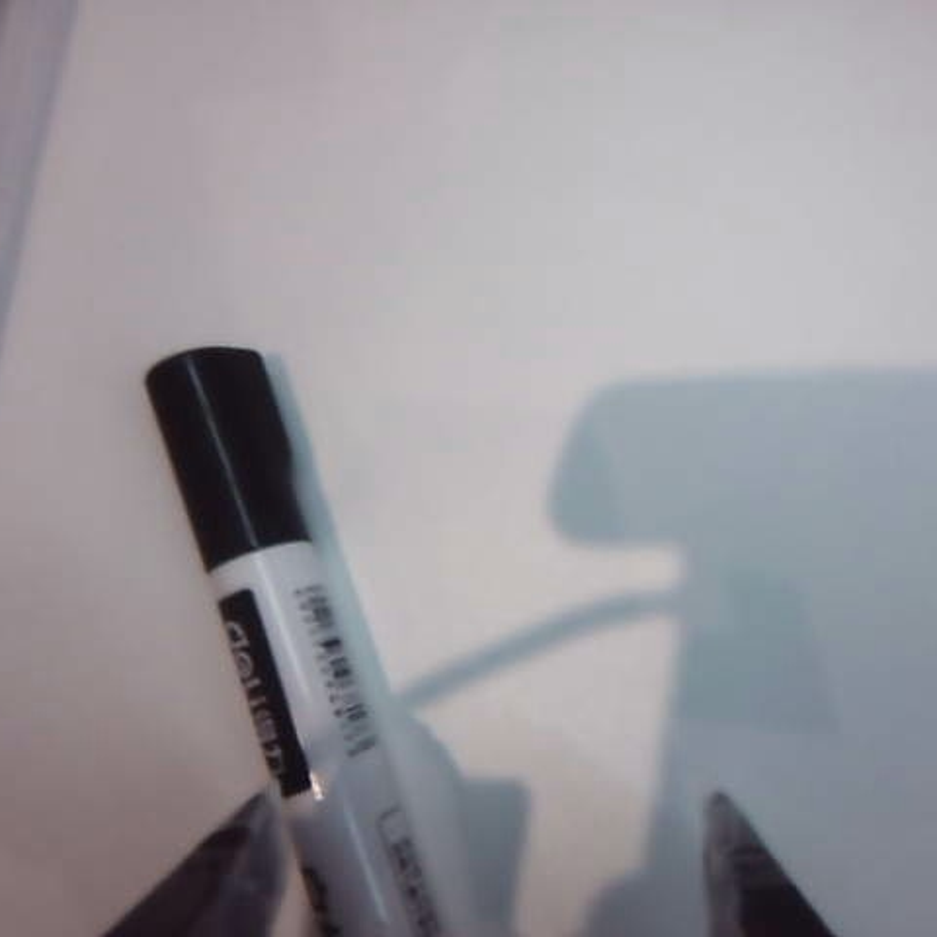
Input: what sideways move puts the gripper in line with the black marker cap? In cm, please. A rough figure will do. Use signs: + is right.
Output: -4
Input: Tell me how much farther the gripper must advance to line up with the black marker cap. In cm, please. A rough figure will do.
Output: 5
